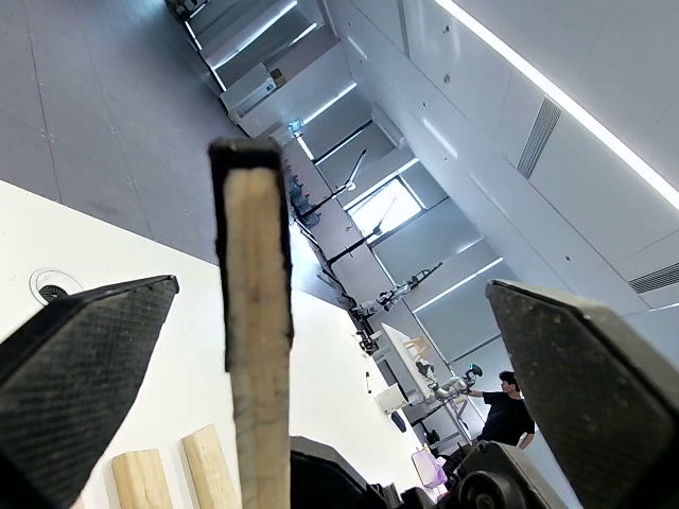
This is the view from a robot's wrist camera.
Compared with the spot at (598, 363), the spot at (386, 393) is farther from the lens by 1044 mm.
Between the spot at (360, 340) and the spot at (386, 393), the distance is 333 mm.
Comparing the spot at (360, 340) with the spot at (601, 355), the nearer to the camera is the spot at (601, 355).
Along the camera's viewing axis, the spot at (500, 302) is 86 mm out.
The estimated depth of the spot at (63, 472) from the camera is 56 mm.
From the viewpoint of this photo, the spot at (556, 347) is 67 mm away.
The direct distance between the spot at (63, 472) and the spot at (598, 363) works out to 100 mm.
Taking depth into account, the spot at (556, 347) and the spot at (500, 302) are 21 mm apart.
